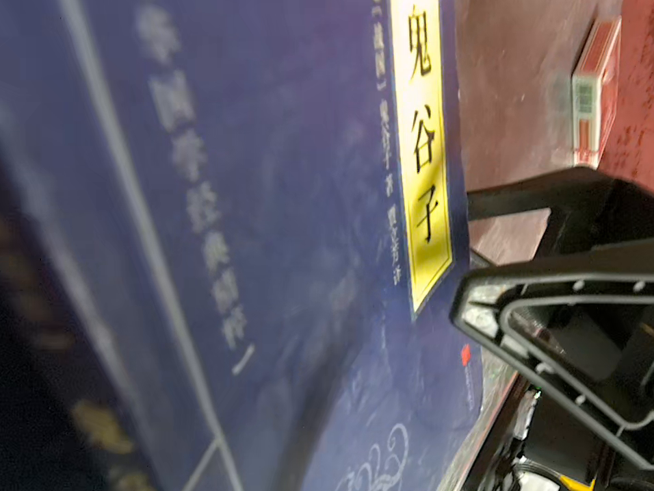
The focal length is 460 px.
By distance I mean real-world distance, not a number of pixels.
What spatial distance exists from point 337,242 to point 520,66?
189 millimetres

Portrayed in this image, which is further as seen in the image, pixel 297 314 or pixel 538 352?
pixel 538 352

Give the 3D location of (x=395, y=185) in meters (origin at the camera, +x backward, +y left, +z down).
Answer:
(-0.107, -0.017, -0.013)

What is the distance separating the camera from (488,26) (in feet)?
0.619

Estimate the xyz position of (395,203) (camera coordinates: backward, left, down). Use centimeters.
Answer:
(-10.8, -1.7, -0.9)

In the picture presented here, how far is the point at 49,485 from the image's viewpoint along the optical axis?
78mm

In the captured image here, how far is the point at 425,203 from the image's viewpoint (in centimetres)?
12.2

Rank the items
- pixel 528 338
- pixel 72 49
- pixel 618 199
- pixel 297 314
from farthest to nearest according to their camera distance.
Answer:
pixel 618 199
pixel 528 338
pixel 297 314
pixel 72 49

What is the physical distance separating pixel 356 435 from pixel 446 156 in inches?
2.97

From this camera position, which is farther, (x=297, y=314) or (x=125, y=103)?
(x=297, y=314)

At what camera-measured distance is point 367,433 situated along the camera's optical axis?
0.371 ft

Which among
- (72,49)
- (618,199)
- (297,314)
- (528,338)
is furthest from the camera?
(618,199)

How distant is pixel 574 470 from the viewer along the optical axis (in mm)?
295

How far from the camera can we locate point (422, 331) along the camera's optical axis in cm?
13.2

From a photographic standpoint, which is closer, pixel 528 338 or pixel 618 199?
pixel 528 338

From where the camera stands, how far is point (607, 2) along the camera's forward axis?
13.44 inches

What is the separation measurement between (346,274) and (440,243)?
0.049m

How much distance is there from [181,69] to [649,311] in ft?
0.430

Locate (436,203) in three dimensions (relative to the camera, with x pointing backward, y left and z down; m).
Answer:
(-0.127, -0.031, -0.011)

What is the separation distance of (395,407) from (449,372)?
3.8cm

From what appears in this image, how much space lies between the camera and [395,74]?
101mm

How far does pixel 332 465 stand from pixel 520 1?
0.206 metres

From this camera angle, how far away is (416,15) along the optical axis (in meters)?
0.106
